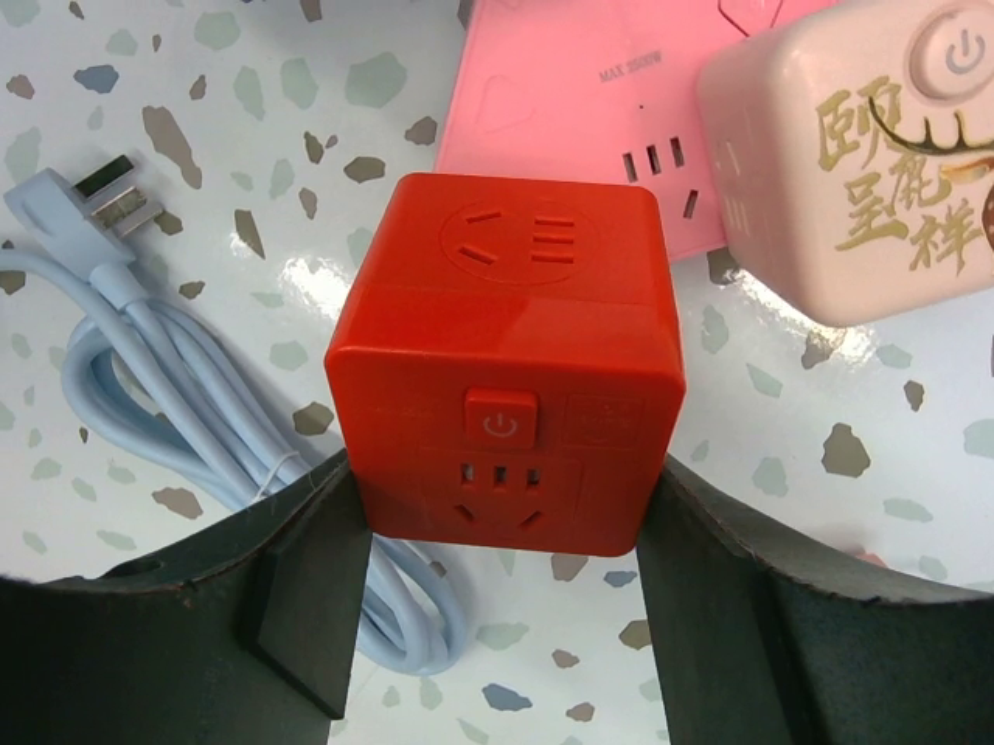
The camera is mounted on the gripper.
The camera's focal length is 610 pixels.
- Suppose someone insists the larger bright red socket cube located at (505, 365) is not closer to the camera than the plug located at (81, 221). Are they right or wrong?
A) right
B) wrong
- B)
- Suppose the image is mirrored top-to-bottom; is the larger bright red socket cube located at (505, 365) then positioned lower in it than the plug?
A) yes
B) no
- B)
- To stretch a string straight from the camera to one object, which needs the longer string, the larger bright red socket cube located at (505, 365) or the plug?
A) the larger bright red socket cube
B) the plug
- B)
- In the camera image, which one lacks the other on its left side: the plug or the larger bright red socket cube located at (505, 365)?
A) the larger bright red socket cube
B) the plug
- B)
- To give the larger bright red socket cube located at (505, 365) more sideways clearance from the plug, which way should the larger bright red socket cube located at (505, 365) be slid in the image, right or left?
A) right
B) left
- A)
